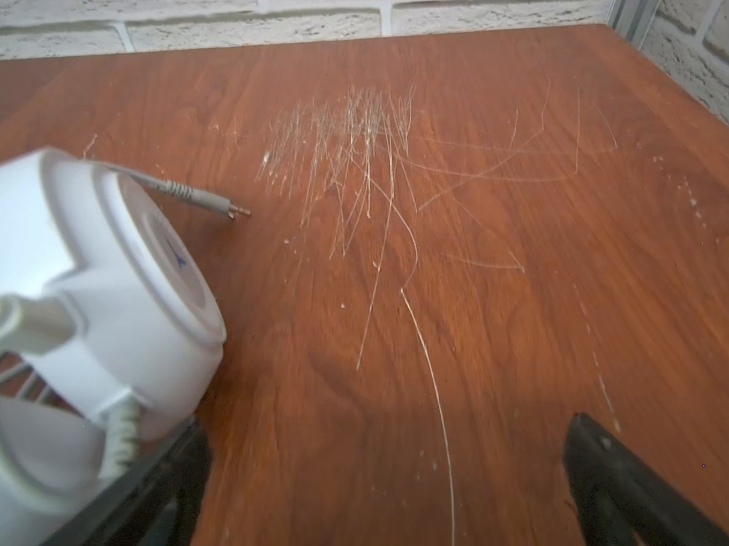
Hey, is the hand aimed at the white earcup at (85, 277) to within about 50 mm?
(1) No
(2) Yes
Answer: 1
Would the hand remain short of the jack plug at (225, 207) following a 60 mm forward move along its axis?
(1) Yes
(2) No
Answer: 1
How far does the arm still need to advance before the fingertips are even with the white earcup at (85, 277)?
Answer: 17 mm.
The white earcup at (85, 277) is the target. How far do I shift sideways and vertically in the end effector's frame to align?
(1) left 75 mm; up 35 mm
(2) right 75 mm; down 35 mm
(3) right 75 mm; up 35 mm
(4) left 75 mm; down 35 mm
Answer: 1
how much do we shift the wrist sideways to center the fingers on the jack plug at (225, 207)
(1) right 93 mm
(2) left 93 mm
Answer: 2
